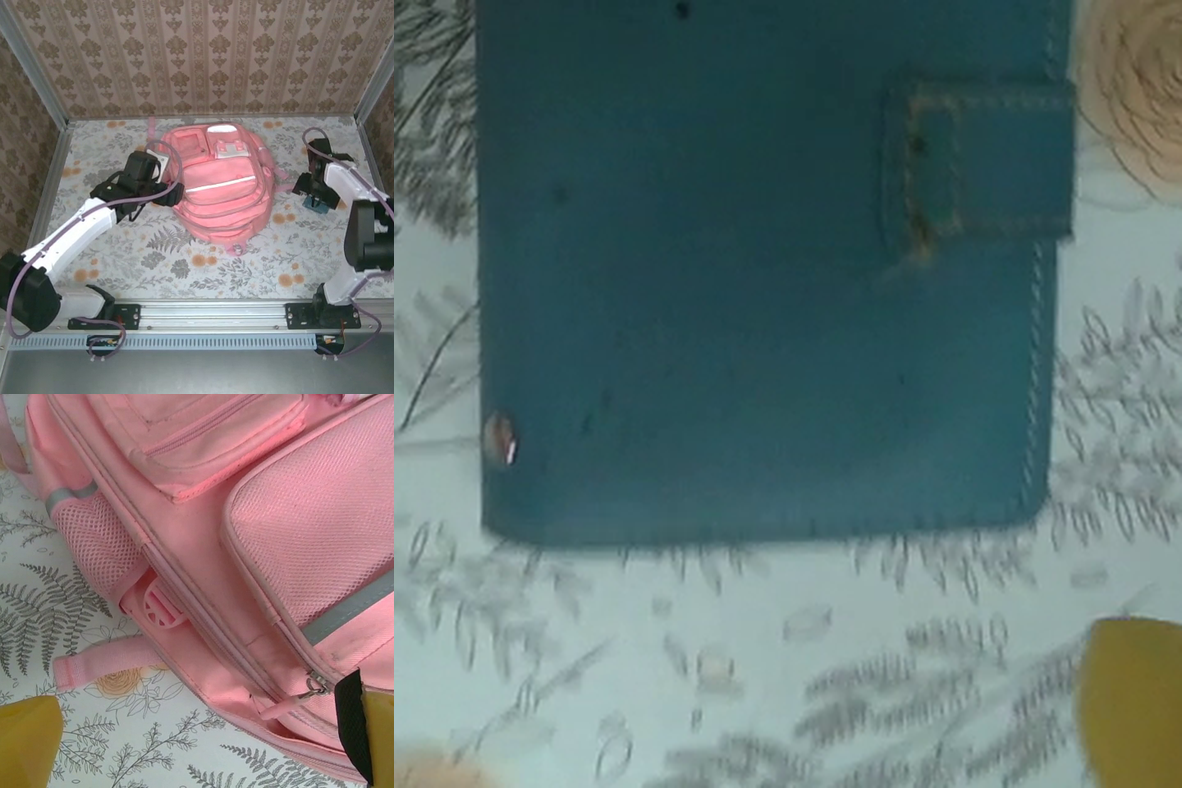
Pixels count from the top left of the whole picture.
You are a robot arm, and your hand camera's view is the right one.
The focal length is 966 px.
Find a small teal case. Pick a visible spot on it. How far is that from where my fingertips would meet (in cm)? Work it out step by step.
Where the fingertips would meet: pixel (676, 671), depth ≈ 9.3 cm
Small teal case: pixel (769, 134), depth ≈ 12.3 cm
Forward = object depth - fingertip depth = 12.3 - 9.3 = 3.0 cm
Right of the fingertips ≈ 1.2 cm
Down from the fingertips ≈ -5.7 cm
Straight-line distance = √(forward² + right² + down²) = √(3.0² + 1.2² + (-5.7)²) = 6.6 cm
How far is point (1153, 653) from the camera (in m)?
0.081
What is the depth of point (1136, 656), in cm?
8.3
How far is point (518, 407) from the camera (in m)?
0.129
